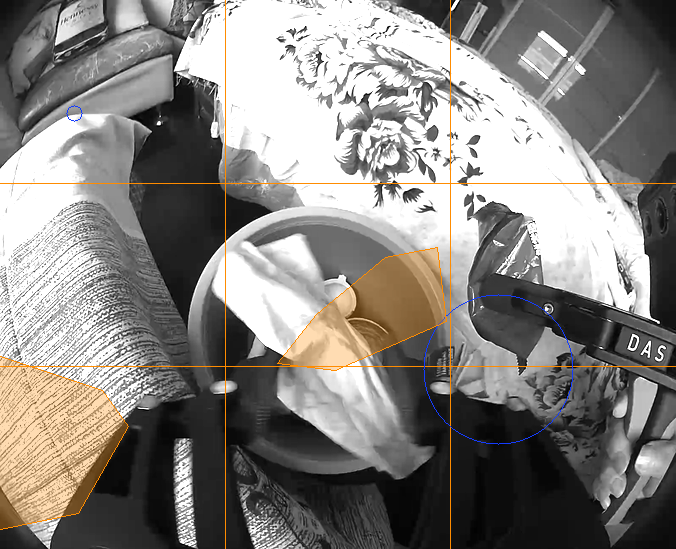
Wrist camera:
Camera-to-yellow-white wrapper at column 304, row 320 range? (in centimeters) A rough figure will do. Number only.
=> 11
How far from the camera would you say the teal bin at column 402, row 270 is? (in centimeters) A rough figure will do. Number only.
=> 27
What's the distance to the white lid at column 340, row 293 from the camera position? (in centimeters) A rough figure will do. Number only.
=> 33
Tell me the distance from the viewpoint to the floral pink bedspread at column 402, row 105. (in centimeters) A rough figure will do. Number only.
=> 22
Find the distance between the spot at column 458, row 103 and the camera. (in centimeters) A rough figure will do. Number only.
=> 21
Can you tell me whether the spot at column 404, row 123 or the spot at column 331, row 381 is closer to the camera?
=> spot at column 331, row 381
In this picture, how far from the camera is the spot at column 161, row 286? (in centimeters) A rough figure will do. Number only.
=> 21
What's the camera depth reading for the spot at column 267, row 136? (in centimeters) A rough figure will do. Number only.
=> 38
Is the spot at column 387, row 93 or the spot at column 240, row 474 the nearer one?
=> spot at column 240, row 474
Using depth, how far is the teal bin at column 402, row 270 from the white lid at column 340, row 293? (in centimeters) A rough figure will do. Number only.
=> 9
